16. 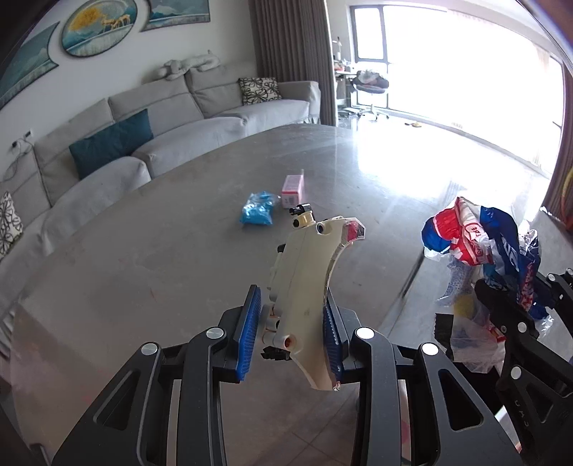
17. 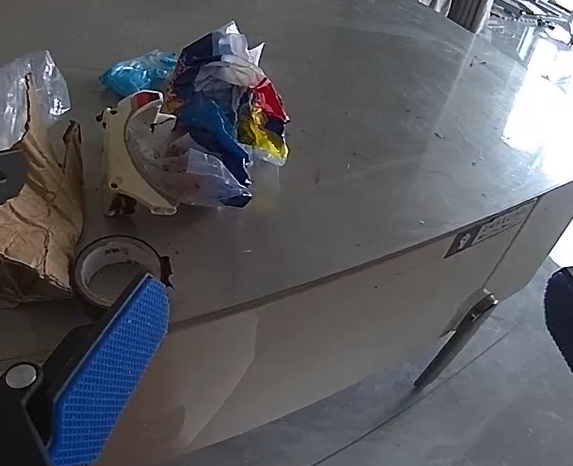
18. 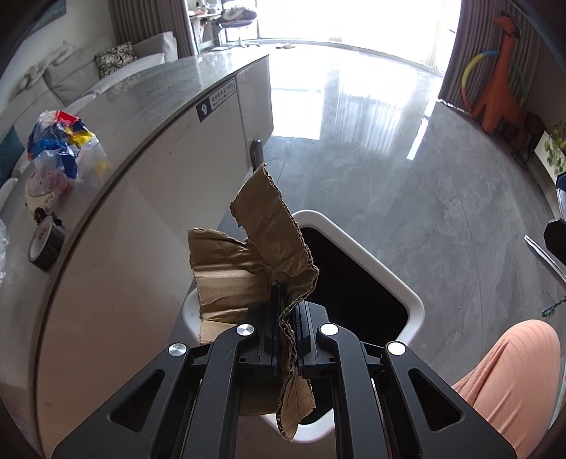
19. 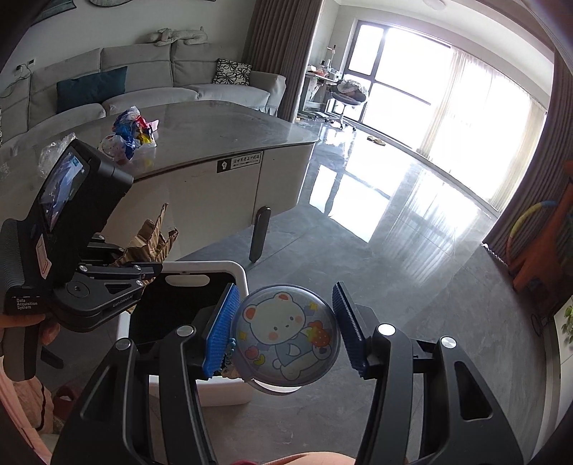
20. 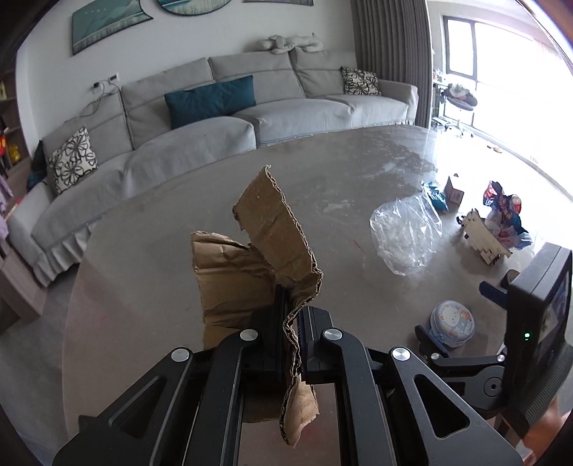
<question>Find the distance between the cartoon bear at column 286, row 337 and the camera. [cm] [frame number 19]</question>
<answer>9.3 cm</answer>
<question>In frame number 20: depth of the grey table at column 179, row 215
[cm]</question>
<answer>39.3 cm</answer>
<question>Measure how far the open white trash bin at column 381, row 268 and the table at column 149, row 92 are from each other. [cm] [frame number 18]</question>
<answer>47.2 cm</answer>
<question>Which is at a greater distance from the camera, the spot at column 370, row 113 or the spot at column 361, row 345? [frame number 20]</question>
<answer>The spot at column 370, row 113</answer>
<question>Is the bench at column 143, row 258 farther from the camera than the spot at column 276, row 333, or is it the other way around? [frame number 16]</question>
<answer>The bench at column 143, row 258</answer>
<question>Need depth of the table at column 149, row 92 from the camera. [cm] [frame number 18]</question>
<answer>27.7 cm</answer>
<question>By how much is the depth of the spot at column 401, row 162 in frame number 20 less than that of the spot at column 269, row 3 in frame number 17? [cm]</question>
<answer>12.9 cm</answer>
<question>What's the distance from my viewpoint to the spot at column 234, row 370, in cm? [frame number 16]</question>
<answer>6.2 cm</answer>
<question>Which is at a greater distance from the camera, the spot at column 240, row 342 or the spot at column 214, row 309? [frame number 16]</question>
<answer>The spot at column 214, row 309</answer>
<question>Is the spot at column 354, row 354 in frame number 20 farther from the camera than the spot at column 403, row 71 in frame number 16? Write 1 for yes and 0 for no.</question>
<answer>0</answer>
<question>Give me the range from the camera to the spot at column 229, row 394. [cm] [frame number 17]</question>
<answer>33.8 cm</answer>
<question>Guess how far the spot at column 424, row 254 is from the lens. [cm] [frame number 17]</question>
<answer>32.8 cm</answer>
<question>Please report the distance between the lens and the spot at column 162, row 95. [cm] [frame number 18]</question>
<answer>24.8 cm</answer>
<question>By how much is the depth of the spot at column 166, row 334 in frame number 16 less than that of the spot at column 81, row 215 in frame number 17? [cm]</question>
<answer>5.6 cm</answer>
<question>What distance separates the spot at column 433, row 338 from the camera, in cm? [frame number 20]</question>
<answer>15.2 cm</answer>
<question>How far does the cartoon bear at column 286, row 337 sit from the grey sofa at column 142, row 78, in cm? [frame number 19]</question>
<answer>229.0 cm</answer>
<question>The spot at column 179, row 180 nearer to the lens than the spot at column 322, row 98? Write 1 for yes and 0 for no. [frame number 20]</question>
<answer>1</answer>
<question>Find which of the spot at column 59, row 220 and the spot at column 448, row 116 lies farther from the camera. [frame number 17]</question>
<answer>The spot at column 448, row 116</answer>
